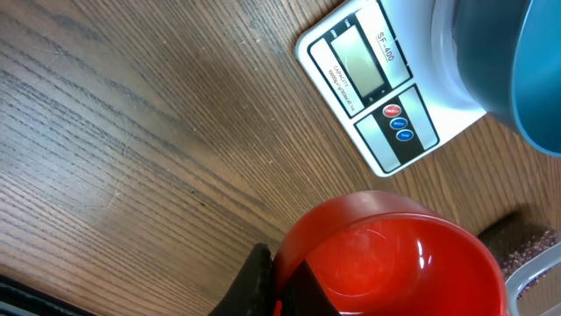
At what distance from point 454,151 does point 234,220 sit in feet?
0.766

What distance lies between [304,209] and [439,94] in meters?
0.155

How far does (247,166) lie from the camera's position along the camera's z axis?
24.4cm

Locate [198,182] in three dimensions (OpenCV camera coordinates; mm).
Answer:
(-70, 20, 240)

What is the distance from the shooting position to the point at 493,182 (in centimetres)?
33.1

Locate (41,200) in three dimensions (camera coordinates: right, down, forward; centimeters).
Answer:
(-18.3, 3.2, 21.5)

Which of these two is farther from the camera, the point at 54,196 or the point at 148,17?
the point at 54,196

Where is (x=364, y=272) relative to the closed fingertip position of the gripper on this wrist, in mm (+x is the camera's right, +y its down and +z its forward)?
(31, 8, 8)

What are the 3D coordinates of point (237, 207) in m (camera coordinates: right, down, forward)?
(-0.040, 0.045, 0.261)

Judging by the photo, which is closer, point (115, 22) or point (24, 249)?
point (115, 22)

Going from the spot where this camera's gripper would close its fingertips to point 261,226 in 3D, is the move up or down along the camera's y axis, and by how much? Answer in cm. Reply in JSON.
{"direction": "down", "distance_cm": 3.3}

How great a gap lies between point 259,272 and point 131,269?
24.9cm

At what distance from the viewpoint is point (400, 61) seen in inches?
8.12

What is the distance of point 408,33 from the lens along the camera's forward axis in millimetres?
197

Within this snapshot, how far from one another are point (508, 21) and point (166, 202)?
0.252 meters

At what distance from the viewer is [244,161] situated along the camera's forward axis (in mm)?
241

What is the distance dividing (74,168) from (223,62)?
135 mm

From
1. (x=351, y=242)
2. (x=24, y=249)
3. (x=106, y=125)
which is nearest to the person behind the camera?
(x=351, y=242)

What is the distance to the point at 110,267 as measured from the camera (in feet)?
0.850

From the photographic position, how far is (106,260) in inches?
10.03

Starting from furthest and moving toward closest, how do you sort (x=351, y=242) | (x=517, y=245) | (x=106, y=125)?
(x=517, y=245)
(x=106, y=125)
(x=351, y=242)

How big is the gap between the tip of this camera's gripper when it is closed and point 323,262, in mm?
16

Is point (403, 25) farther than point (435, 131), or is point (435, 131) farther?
point (435, 131)

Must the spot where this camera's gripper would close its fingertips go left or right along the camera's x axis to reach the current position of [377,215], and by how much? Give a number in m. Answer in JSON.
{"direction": "right", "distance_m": 0.025}

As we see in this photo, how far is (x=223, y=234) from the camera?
0.273 m

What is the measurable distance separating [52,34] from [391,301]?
0.229 m

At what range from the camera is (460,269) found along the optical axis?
0.305 ft
